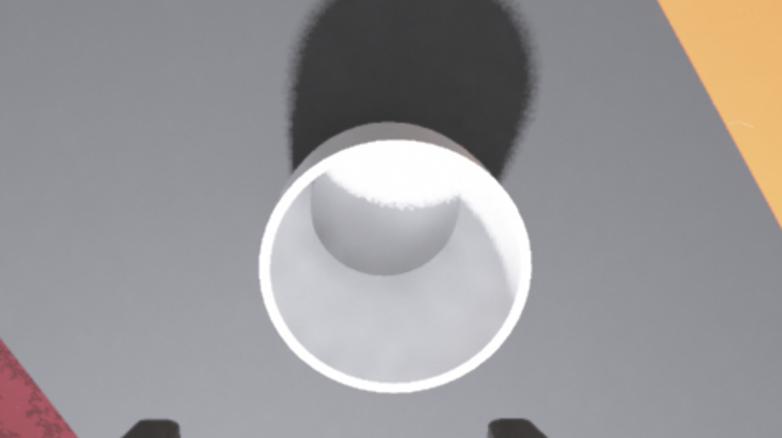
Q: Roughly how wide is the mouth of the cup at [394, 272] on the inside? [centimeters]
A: 7.6
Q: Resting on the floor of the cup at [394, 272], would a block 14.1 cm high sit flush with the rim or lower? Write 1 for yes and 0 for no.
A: 0
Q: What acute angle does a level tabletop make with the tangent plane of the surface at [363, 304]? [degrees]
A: 77
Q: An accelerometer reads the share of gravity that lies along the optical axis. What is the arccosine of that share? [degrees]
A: 19
